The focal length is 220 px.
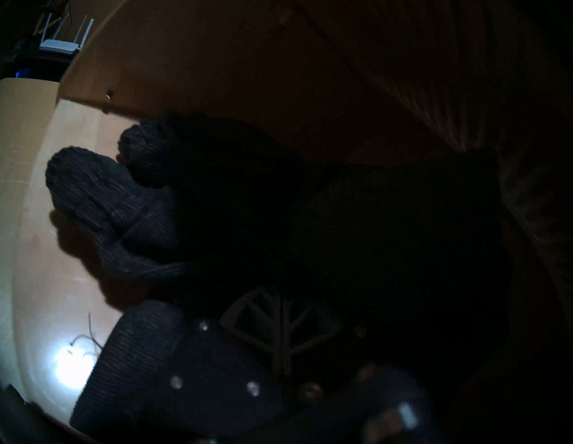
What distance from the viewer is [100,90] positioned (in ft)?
0.471

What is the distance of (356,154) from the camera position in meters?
0.348

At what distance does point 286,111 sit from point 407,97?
0.428 feet

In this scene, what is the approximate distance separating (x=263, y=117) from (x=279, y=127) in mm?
27

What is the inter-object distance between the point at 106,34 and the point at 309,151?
26.3cm

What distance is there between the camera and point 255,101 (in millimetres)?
220

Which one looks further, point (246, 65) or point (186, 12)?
point (246, 65)

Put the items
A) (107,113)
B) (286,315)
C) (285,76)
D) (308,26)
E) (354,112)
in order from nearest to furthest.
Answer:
(286,315) < (107,113) < (308,26) < (285,76) < (354,112)

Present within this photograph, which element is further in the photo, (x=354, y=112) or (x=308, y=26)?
(x=354, y=112)

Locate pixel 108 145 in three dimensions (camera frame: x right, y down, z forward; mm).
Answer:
(-124, -53, 135)

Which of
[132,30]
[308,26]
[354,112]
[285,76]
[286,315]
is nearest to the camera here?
[286,315]

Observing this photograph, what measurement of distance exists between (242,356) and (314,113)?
27.1cm

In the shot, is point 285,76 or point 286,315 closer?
point 286,315

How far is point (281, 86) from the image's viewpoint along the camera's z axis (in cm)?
21.8

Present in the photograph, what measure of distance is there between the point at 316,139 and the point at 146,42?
0.224 metres

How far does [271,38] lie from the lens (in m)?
0.173

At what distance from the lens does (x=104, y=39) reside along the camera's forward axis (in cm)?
11.5

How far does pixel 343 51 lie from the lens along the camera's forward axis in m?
0.187

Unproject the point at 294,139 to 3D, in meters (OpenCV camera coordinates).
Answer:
(0.011, -0.109, 0.286)

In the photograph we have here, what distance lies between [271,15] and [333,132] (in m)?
0.174

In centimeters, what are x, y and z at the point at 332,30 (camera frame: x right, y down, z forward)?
(3.9, -16.4, 16.6)

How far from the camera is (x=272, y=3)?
148 mm

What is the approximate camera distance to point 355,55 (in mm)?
177
